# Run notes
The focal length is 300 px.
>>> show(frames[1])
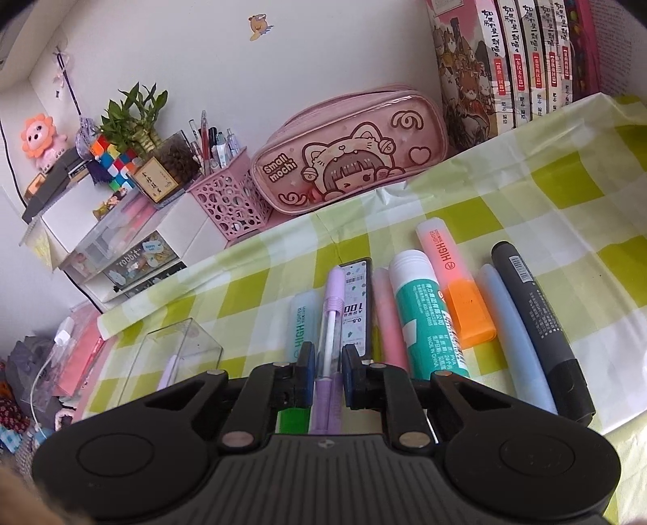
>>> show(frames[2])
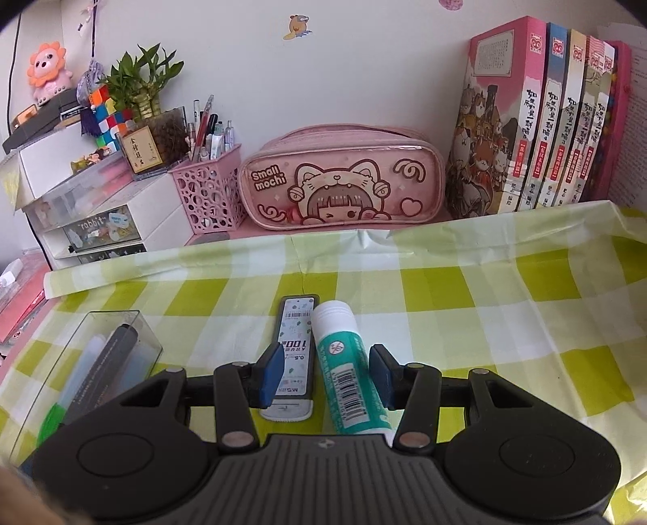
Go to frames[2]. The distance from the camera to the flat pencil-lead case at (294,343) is two hundred eight millimetres.
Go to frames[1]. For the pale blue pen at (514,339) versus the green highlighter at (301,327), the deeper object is the green highlighter.
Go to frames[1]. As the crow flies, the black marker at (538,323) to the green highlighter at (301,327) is one hundred fifty-four millimetres.
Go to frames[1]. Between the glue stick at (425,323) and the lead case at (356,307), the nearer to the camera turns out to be the glue stick.
